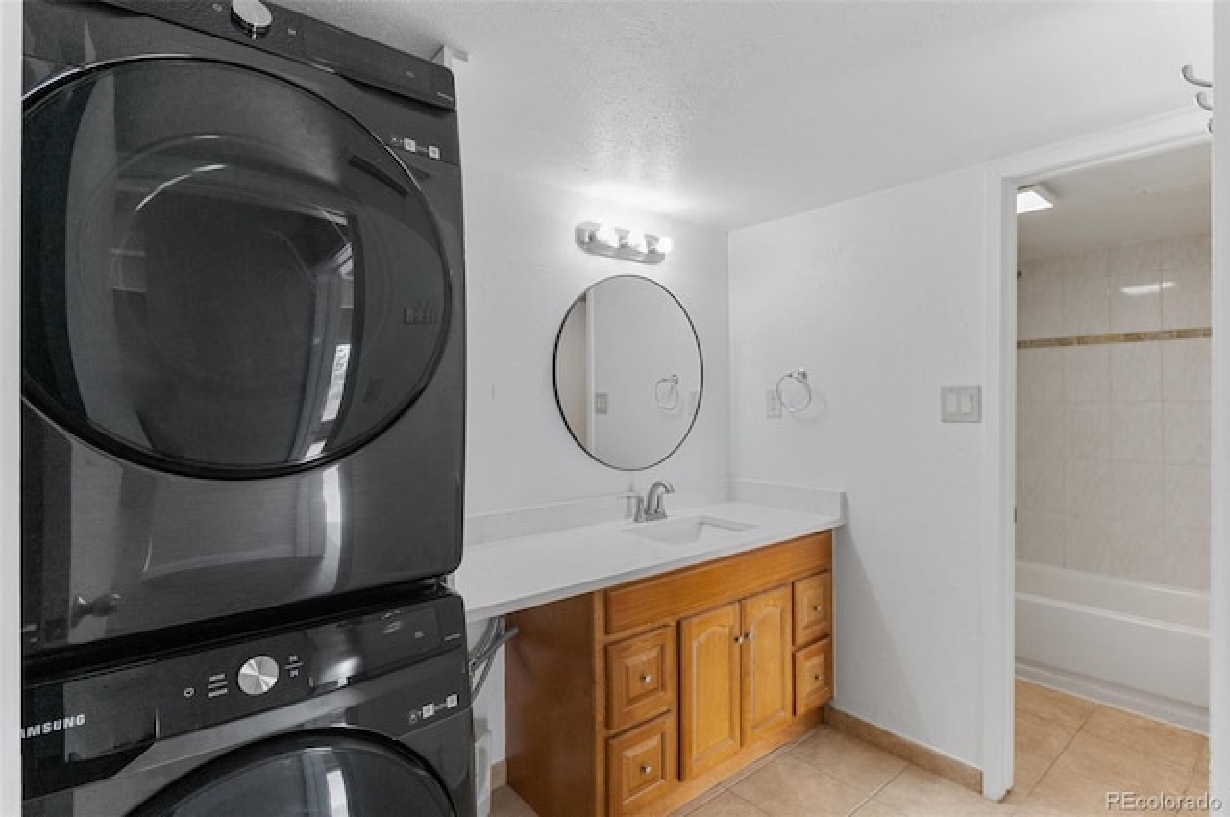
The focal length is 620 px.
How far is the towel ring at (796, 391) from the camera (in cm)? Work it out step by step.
Opposite edges: (797, 368), (797, 414)
Actual size ≈ 19.9 cm
Size in the image = 414 − 368 = 46 px
Distance from the camera = focal length × actual size / size in the image = 620 × 19.9 / 46 = 268.2 cm
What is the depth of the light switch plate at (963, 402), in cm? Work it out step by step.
Opposite edges: (939, 404), (982, 404)
Actual size ≈ 14.8 cm
Size in the image = 982 − 939 = 43 px
Distance from the camera = focal length × actual size / size in the image = 620 × 14.8 / 43 = 213.4 cm
